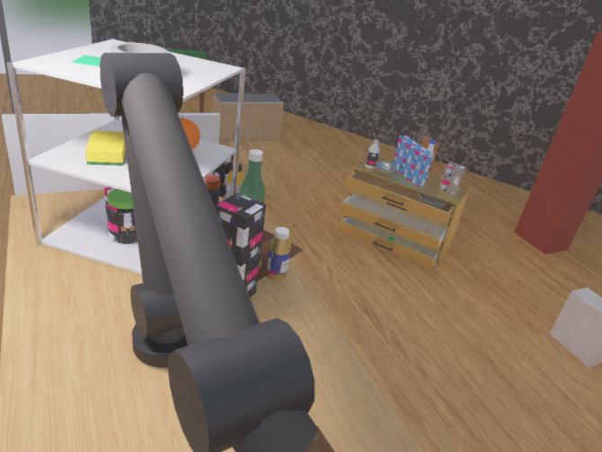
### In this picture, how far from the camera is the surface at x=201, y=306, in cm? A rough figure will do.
approx. 45cm

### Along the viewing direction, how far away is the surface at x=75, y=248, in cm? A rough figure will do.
approx. 109cm

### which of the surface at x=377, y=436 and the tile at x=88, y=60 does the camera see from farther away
the tile at x=88, y=60

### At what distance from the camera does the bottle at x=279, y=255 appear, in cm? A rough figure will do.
approx. 106cm

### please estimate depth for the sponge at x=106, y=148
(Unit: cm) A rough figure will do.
approx. 102cm

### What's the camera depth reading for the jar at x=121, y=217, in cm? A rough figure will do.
approx. 109cm

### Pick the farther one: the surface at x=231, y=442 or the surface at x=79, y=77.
the surface at x=79, y=77

